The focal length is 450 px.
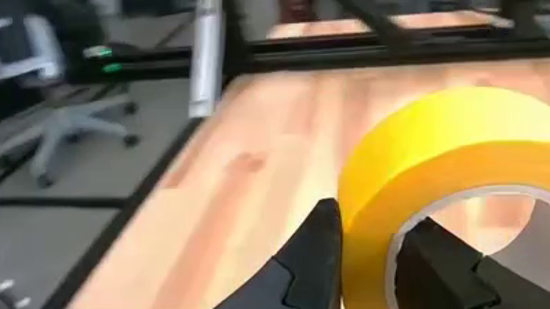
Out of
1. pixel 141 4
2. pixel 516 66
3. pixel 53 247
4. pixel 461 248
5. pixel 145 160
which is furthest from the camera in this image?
pixel 141 4

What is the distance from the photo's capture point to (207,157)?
46.2 cm

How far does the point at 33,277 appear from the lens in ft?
5.424

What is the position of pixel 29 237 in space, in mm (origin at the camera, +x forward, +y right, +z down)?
(1855, -941, 322)

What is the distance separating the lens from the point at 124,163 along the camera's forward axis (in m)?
2.201

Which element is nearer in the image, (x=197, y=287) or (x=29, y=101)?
(x=197, y=287)

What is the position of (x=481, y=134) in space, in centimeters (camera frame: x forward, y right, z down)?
(8.0, 3.9, -0.4)

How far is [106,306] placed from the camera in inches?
12.87

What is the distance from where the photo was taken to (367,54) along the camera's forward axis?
559 millimetres

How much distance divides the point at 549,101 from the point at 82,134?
2.506 meters

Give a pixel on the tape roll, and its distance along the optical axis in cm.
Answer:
[484,226], 30.7 cm

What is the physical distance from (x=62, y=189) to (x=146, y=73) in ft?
5.395

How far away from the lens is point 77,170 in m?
2.234

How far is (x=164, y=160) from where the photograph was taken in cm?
47.3

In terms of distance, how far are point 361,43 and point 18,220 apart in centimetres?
185.6

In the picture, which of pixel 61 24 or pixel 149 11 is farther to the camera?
pixel 149 11

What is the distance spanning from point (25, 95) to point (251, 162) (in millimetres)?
2998

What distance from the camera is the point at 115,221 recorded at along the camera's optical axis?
0.407 metres
